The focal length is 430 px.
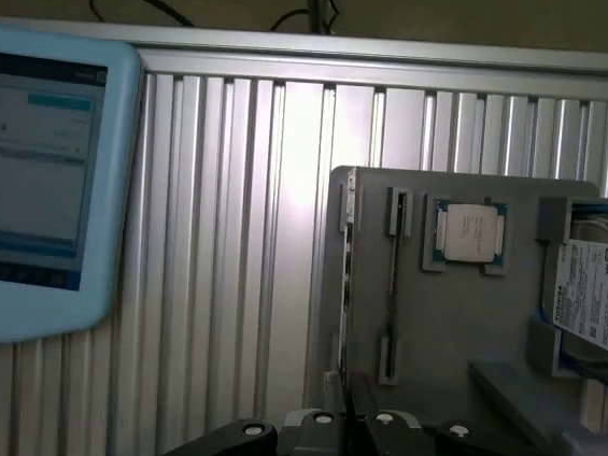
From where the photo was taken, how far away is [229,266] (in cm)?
33.9

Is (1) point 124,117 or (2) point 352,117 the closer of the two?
(1) point 124,117

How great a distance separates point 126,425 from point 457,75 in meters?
0.39

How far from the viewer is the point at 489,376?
29.5 cm

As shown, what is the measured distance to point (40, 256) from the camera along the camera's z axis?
308mm

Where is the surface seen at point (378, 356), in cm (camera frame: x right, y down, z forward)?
(5.7, 9.9, 32.5)

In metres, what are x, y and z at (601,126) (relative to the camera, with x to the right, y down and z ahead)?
(0.233, -0.080, 0.325)

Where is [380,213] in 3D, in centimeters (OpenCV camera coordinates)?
(5.9, -1.1, 32.4)

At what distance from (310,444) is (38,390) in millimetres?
343

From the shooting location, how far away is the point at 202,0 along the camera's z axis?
3.899 ft

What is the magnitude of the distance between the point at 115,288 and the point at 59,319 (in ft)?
0.14

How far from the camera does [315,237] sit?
1.111ft

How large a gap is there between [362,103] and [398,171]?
0.201 ft

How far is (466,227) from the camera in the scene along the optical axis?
309 mm

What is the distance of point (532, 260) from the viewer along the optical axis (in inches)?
12.65

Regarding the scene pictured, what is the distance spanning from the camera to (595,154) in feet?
1.07

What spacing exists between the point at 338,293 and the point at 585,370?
17.1 centimetres

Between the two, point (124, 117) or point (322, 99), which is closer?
point (124, 117)

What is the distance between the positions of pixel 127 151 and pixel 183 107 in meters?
0.06

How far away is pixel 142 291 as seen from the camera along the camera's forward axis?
0.34 meters
